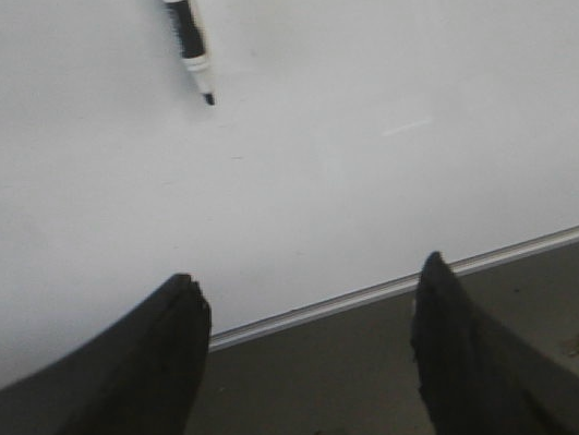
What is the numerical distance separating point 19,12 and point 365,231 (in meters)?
0.258

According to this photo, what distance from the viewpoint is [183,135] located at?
0.327m

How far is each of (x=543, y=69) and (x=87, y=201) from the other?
301mm

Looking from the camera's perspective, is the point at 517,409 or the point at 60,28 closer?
the point at 517,409

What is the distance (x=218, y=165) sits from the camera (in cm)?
34.4

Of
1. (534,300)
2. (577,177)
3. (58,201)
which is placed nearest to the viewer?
(58,201)

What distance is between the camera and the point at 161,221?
0.366 metres

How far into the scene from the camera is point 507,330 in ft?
0.300

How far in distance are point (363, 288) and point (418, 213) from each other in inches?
3.22

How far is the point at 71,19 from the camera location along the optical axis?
276 mm

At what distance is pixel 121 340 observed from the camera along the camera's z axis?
88 mm

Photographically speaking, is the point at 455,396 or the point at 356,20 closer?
the point at 455,396

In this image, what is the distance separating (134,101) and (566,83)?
27.2 centimetres

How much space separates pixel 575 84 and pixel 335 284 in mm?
223

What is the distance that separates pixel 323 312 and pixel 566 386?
377mm

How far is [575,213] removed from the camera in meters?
0.419

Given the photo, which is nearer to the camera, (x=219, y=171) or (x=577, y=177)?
(x=219, y=171)

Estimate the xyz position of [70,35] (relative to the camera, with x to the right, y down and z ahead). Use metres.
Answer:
(-0.114, -0.095, 0.281)

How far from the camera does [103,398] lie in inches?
2.95

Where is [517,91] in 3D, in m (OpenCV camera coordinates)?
(0.148, -0.082, 0.339)

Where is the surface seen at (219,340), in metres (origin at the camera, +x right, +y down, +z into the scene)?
(-0.057, 0.101, 0.450)

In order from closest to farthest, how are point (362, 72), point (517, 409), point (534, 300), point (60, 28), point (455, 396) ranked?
1. point (517, 409)
2. point (455, 396)
3. point (60, 28)
4. point (362, 72)
5. point (534, 300)

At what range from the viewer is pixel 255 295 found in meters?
0.424
